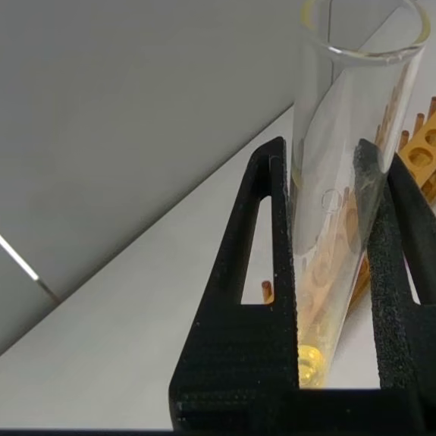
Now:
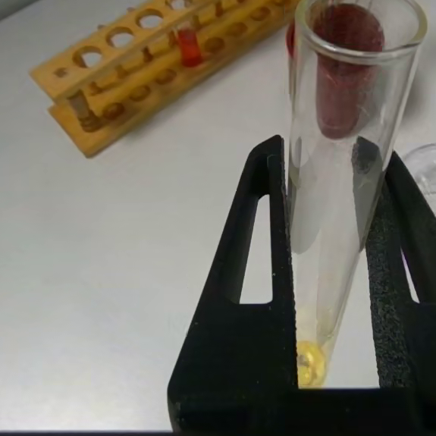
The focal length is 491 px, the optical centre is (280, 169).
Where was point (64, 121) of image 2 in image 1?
hidden
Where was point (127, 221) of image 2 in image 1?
out of view
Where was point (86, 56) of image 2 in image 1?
hidden
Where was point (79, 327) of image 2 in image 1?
out of view
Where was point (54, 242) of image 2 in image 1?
out of view
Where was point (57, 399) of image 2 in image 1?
out of view
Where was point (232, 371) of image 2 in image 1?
on the gripper
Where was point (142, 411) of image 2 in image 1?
out of view
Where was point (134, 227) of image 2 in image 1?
out of view
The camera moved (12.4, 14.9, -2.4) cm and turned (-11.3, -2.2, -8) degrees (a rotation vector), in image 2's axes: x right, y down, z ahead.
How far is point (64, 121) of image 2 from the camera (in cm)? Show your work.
Match in image 1: hidden, so can't triangulate
Depth ≈ 43.9 cm
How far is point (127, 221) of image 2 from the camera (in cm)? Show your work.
Match in image 1: out of view, so can't triangulate
Depth ≈ 40.4 cm
